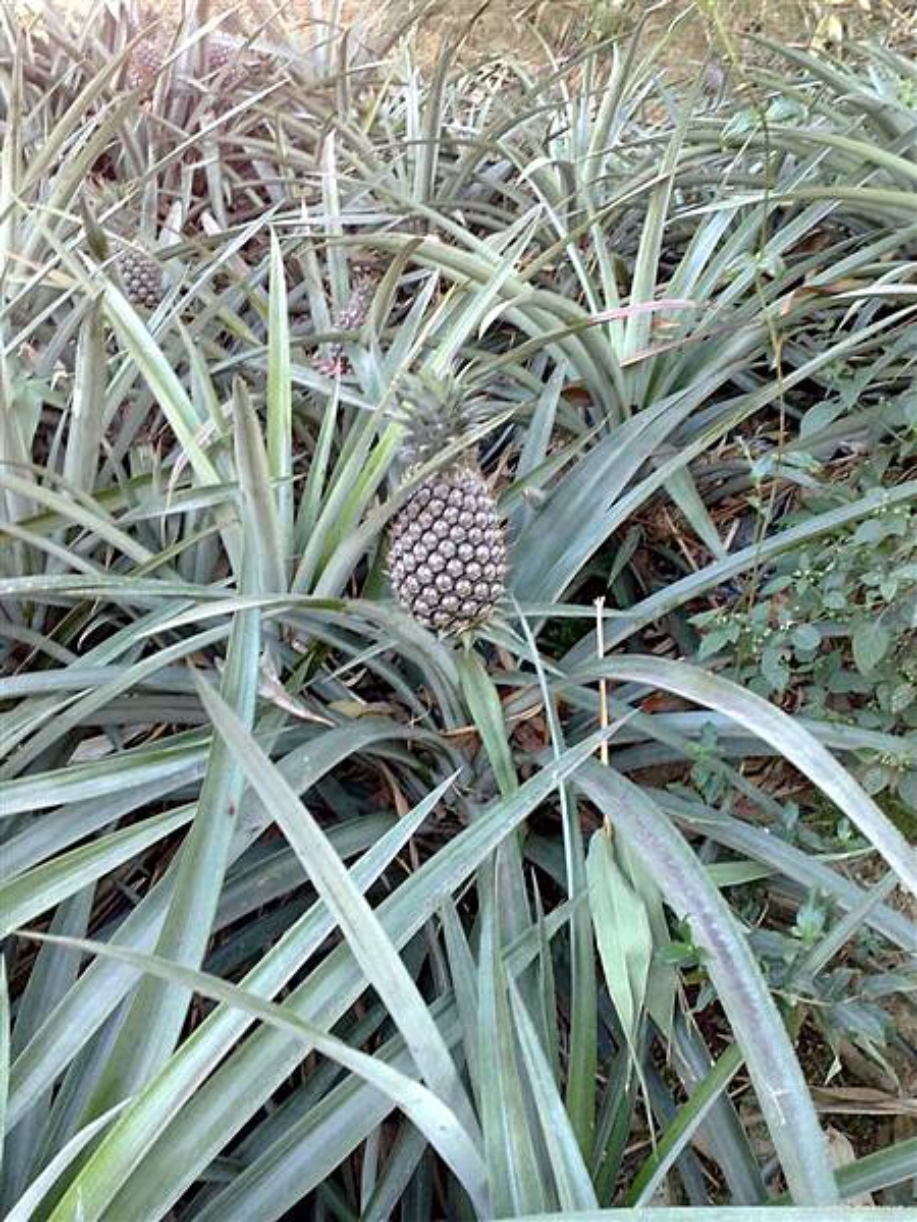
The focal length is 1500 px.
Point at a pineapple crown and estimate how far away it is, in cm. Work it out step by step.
Location: (437, 414)
Edge pixels: (402, 447), (469, 385)
Apparent size = sqrt((469 - 402)^2 + (447 - 385)^2) = 91 px
Physical size: about 8.2 cm
Depth = focal length * physical size / apparent size = 1500 * 8.2 / 91 = 135.2 cm
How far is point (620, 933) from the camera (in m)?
1.207
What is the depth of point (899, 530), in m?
1.479
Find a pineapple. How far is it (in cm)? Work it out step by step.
Location: (447, 524)
Edge pixels: (439, 387), (453, 632)
Apparent size = sqrt((453 - 439)^2 + (632 - 387)^2) = 245 px
Physical size: about 22.4 cm
Depth = focal length * physical size / apparent size = 1500 * 22.4 / 245 = 137.1 cm
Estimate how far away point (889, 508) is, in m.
1.523
